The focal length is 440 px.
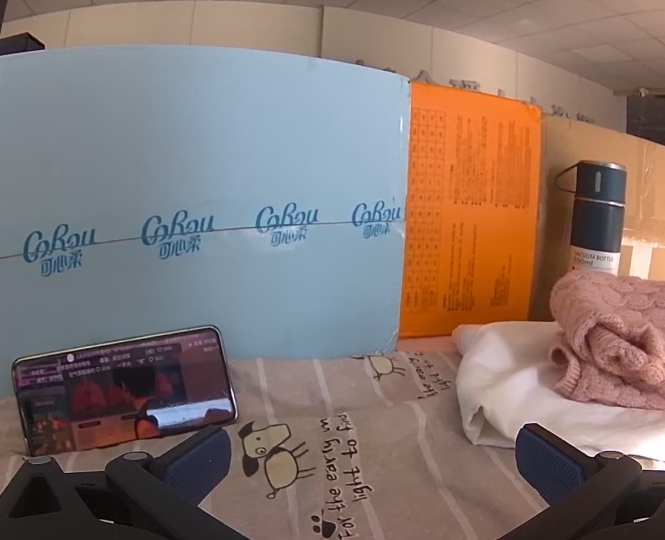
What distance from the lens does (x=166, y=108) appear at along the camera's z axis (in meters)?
0.286

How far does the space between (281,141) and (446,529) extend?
0.959 feet

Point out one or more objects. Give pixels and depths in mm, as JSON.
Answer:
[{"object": "phone", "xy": [125, 388], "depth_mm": 280}, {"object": "printed bedsheet", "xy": [350, 471], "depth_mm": 235}, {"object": "sweater", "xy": [651, 347], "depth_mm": 245}, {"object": "orange board", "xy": [468, 211], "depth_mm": 487}, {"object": "white garment", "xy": [515, 388], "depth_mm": 281}, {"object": "light blue board", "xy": [149, 211], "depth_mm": 294}]

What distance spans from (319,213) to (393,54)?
4.352m

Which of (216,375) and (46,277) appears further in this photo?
(216,375)

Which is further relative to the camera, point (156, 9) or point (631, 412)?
point (156, 9)

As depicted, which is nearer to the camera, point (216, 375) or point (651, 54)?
point (216, 375)

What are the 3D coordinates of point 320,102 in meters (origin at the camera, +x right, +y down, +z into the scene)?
(-0.012, -0.139, 0.348)

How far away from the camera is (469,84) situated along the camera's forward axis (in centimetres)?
442.8

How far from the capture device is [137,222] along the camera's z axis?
29.0 centimetres

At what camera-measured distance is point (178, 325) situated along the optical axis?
31.6cm

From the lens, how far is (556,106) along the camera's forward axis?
15.904ft

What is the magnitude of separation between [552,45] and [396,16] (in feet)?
5.799

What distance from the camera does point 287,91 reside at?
0.332 m

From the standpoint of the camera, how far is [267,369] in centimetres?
33.9

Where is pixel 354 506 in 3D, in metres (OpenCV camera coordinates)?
(0.010, 0.126, 0.212)

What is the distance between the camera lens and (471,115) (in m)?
0.467

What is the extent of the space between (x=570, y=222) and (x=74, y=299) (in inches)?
21.45
